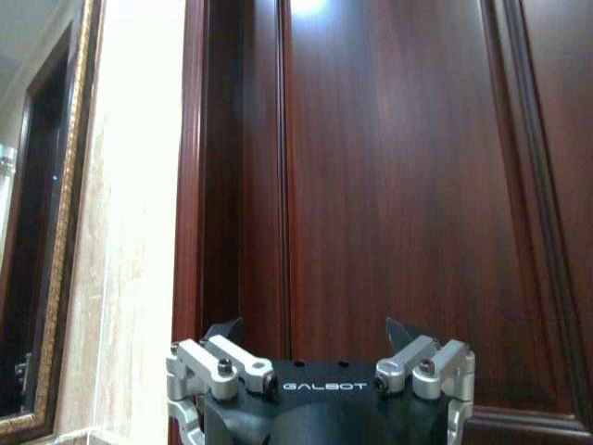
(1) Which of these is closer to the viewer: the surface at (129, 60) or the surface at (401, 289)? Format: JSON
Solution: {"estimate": "surface at (401, 289)"}
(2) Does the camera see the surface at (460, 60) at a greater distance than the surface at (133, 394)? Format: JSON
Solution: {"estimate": false}
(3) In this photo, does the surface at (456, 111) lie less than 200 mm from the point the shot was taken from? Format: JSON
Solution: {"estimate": false}
